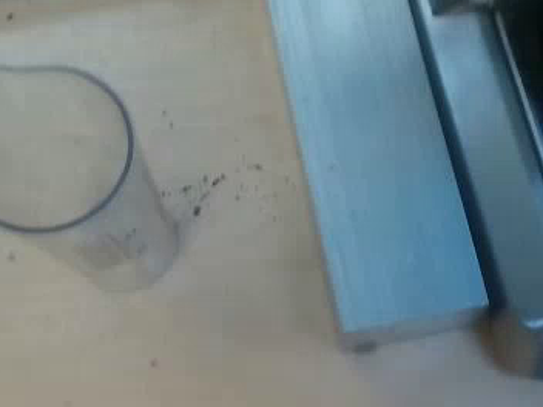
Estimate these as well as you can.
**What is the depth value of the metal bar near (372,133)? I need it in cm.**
The camera is 32.7 centimeters from the metal bar near (372,133).

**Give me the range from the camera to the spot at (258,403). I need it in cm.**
Maybe 35.2 centimeters.

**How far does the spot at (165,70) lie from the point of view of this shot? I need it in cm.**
About 39.4 centimeters.

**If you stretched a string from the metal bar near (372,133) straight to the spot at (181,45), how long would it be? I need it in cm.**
Roughly 11.0 centimeters.

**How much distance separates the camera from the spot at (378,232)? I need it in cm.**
The depth is 31.6 centimeters.

